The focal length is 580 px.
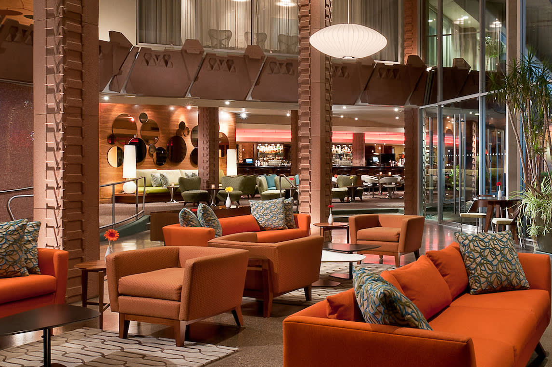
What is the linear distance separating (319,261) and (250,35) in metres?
8.59

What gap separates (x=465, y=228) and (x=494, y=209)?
1.98m

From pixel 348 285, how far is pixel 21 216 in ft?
18.2

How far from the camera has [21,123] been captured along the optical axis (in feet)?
30.8

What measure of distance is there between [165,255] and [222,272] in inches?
33.5

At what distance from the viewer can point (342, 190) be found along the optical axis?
19.6 meters

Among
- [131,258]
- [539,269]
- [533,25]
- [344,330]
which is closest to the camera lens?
[344,330]

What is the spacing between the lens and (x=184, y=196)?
14.6 metres

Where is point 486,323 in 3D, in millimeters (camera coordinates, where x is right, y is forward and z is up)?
(1190, 3166, -792)

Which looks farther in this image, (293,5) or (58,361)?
(293,5)

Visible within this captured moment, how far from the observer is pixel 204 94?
434 inches

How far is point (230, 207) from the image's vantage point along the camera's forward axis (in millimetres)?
12227

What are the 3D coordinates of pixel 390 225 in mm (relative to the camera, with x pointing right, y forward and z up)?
(1616, 8048, -582)

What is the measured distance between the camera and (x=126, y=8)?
12.6 m

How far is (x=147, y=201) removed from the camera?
1765cm

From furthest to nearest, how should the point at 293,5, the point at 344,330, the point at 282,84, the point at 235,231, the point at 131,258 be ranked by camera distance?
the point at 293,5
the point at 282,84
the point at 235,231
the point at 131,258
the point at 344,330

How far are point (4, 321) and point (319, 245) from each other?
280 centimetres

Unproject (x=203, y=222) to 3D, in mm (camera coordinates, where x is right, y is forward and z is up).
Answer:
(-740, 6675, -416)

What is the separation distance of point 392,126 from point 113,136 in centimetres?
1025

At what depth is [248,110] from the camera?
1663cm

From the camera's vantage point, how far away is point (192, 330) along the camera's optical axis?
5075 mm

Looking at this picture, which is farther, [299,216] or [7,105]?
[7,105]

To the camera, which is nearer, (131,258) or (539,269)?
(539,269)
